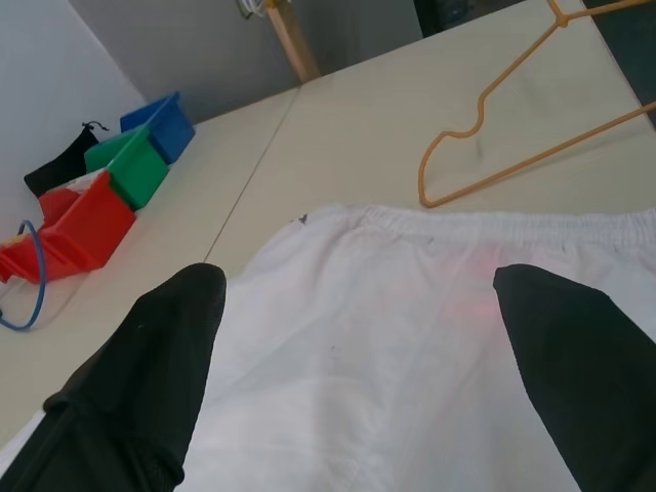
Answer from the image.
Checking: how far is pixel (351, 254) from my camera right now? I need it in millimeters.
Its depth is about 304 mm.
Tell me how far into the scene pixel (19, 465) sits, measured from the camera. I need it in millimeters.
54 mm or so.
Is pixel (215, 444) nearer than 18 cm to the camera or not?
no
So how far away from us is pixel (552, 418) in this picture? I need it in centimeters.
Pixel (552, 418) sits about 7.9 cm away.
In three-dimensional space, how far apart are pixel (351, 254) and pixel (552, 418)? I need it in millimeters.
228 mm
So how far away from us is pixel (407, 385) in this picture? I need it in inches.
Pixel (407, 385) sits about 8.8 in away.
